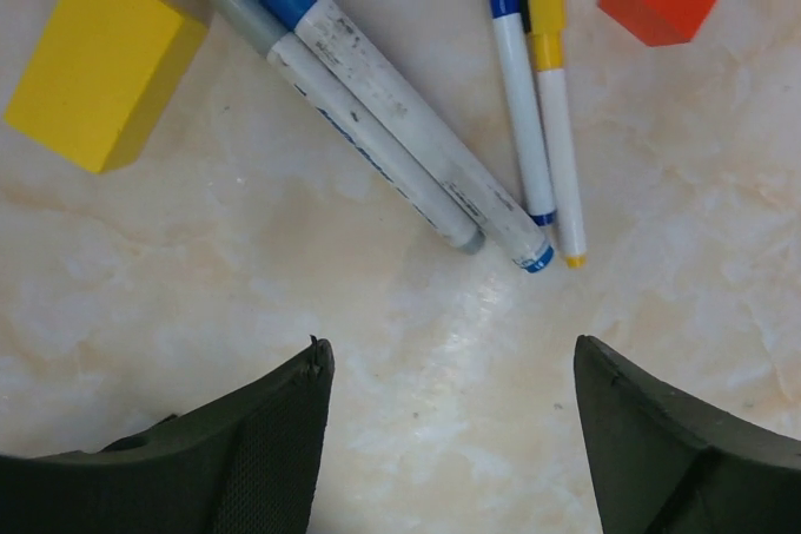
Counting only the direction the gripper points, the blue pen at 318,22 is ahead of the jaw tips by 0.07 m.
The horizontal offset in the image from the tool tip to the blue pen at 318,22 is 0.04 m to the left.
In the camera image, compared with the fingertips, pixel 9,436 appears lower.
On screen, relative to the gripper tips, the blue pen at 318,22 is higher.
